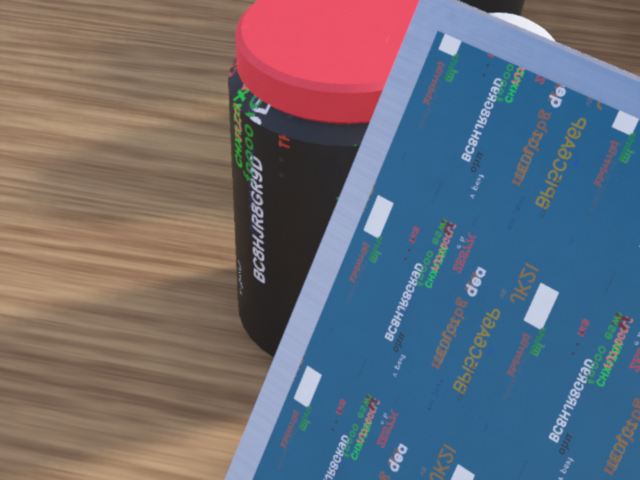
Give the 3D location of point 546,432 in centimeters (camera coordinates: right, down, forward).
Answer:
(5.6, 4.8, 31.0)

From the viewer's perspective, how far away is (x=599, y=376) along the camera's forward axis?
0.992 feet

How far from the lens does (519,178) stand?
31.5 centimetres

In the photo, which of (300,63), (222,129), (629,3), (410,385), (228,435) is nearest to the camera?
(410,385)

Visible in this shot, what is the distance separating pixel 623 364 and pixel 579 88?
6.8cm

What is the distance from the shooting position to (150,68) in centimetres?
63.7

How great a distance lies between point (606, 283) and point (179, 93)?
0.357 meters

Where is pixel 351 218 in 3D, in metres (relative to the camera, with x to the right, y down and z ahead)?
(0.009, -0.006, 0.343)

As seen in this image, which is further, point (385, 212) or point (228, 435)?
point (228, 435)

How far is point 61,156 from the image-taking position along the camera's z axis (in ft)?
1.897

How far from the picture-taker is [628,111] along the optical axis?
29.9cm

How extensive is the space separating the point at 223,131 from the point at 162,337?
141mm

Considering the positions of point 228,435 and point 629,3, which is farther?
point 629,3

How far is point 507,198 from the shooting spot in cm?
31.6

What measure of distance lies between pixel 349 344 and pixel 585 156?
8.4 cm

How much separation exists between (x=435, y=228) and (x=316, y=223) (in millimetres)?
97

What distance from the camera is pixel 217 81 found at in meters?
0.628

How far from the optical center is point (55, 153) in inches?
22.83

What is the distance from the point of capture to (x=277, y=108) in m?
0.400

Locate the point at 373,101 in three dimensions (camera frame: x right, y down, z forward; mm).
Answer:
(17, -44, 391)

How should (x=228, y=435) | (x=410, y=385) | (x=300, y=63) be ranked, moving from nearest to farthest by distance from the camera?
(x=410, y=385) → (x=300, y=63) → (x=228, y=435)

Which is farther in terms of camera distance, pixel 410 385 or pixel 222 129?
pixel 222 129

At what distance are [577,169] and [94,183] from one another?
30.6 centimetres
